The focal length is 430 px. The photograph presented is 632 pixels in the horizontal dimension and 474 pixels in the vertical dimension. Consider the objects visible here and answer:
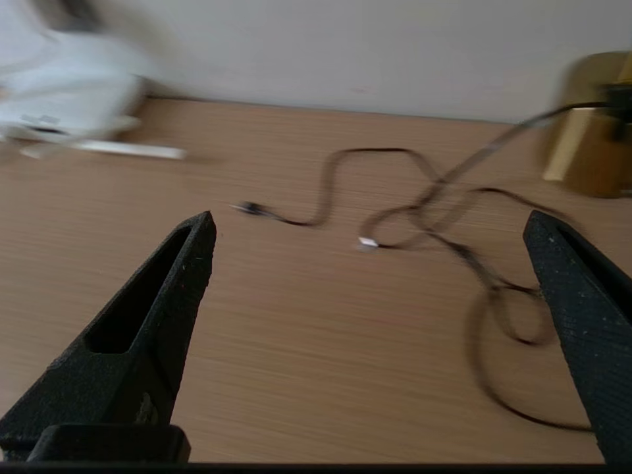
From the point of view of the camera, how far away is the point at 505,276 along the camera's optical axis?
0.409 m

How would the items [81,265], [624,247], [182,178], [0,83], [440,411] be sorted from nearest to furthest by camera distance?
[440,411] < [624,247] < [81,265] < [182,178] < [0,83]

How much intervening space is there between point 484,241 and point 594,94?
0.567 ft

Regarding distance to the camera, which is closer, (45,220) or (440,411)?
(440,411)

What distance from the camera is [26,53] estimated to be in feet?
2.124

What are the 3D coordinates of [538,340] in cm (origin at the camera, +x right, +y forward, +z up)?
(19.8, 37.0, -9.2)

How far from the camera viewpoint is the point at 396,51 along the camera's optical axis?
0.500 metres

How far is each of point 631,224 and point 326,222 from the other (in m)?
0.321

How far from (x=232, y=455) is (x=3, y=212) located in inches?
16.66

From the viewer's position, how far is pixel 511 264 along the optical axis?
415 millimetres

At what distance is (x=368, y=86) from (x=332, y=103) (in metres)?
0.058

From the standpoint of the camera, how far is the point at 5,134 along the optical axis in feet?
2.020

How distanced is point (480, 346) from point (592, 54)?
1.126 ft

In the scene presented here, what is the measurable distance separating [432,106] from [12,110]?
0.576 metres

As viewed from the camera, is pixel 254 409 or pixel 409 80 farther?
pixel 409 80

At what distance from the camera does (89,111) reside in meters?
0.586

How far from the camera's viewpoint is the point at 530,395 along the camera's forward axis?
1.128 feet

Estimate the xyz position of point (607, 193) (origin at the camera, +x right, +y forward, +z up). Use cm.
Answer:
(31.4, 44.3, 4.7)

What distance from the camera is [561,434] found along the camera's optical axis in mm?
324

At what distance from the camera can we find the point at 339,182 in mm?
506

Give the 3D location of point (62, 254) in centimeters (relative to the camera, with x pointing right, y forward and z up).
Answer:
(-28.1, 48.8, -2.0)

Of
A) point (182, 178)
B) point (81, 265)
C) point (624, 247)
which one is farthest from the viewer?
point (182, 178)

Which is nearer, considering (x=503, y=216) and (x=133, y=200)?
(x=503, y=216)
